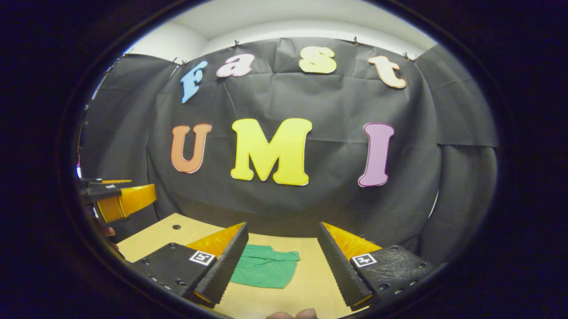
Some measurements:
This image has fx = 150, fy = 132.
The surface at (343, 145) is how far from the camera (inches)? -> roughly 20.9 inches
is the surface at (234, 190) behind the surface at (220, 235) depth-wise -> yes
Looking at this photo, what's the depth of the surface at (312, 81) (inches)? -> roughly 22.1 inches
